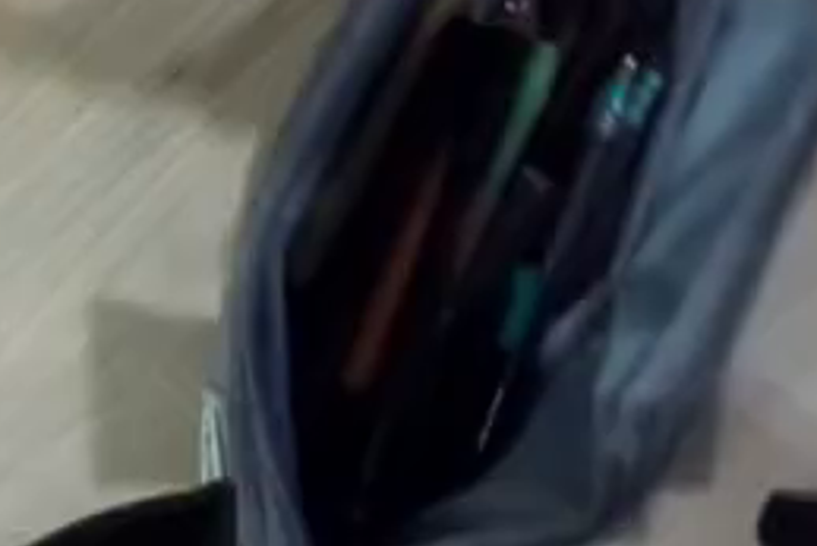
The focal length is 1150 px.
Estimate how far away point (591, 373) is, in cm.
28.7
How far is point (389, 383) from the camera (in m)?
0.304
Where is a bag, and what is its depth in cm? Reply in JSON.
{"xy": [626, 351], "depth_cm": 27.8}
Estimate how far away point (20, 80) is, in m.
0.328
